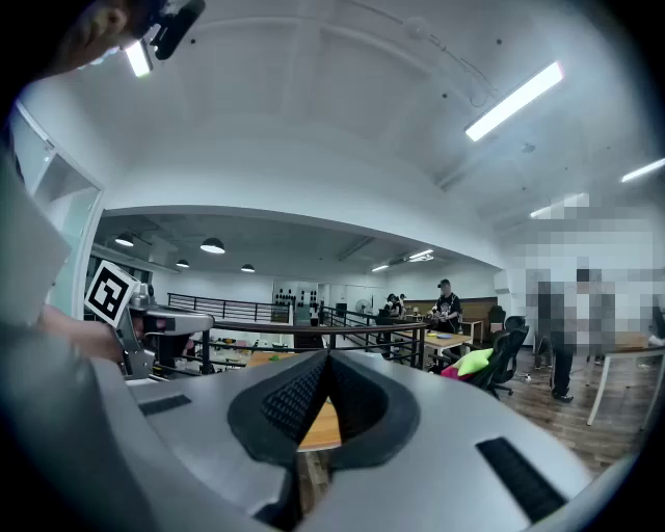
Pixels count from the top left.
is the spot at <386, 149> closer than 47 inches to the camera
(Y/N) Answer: N
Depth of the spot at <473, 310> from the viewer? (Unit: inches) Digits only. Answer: 145.5
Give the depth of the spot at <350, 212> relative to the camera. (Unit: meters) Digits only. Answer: 1.752
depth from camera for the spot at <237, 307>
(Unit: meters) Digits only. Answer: 5.773
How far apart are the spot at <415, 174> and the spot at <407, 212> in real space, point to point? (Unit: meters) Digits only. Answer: 0.919
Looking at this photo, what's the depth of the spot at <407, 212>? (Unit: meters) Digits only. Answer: 2.057
